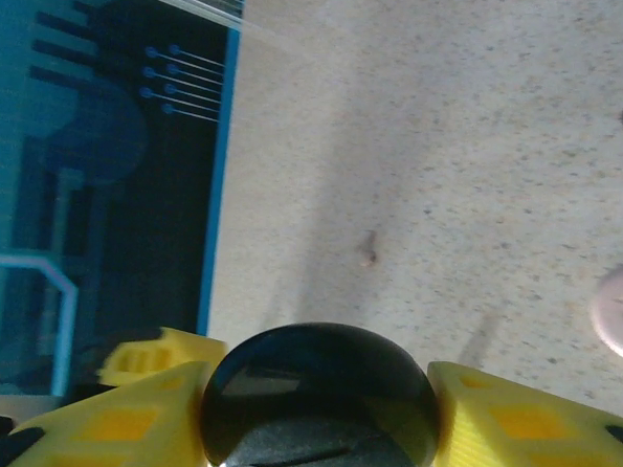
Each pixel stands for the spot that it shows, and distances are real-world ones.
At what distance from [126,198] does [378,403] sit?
28.46 inches

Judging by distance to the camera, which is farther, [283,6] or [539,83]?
[283,6]

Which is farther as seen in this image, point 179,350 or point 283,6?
point 283,6

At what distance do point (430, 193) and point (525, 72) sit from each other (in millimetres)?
105

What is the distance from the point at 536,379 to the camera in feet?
0.792

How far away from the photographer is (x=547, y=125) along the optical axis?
0.252m

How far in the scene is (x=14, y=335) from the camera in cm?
62.2

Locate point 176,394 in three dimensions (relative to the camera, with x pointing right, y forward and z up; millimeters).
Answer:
(-25, 75, -29)

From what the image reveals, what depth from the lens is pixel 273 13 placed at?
2.015 ft

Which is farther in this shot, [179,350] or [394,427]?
[179,350]

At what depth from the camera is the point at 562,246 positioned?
9.33 inches

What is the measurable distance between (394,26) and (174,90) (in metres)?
0.497

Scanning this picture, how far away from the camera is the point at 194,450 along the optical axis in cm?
7.6

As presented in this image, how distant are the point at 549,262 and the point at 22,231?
701 mm

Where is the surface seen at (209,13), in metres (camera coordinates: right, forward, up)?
(-0.191, 0.765, 0.415)

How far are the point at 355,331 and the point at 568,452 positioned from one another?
3.8 centimetres

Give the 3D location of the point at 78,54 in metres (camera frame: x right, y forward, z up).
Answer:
(-0.381, 0.664, 0.292)

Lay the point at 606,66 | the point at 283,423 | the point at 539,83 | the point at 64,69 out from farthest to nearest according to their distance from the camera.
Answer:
the point at 64,69 > the point at 539,83 > the point at 606,66 > the point at 283,423

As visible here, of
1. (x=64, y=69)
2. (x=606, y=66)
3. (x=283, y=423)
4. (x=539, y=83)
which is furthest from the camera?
(x=64, y=69)

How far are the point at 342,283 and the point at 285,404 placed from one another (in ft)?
1.103

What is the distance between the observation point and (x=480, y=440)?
6.2 centimetres

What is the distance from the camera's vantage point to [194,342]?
18.6 centimetres

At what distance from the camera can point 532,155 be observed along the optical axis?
25.9 centimetres
